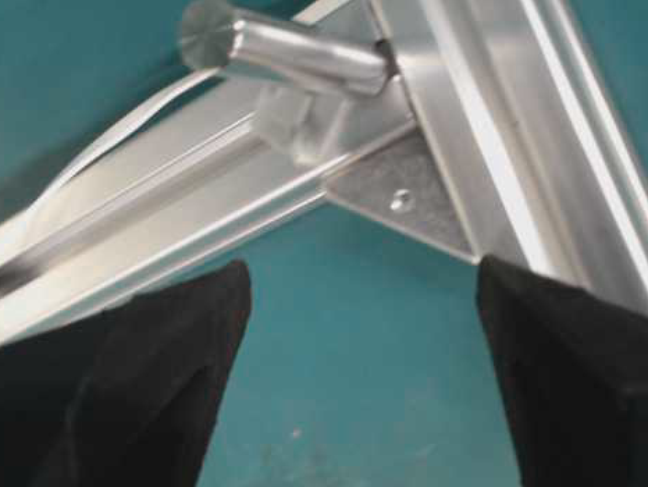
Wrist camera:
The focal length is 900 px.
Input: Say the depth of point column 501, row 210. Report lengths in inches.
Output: around 6.6 inches
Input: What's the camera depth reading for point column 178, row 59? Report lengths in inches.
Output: around 9.6 inches
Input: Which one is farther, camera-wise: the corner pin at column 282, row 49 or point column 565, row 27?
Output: point column 565, row 27
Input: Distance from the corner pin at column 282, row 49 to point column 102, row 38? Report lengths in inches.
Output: around 5.1 inches
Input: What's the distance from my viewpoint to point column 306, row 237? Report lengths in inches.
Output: around 9.0 inches
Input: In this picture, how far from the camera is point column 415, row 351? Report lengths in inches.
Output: around 8.4 inches
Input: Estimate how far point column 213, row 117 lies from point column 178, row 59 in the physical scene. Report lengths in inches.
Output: around 1.8 inches
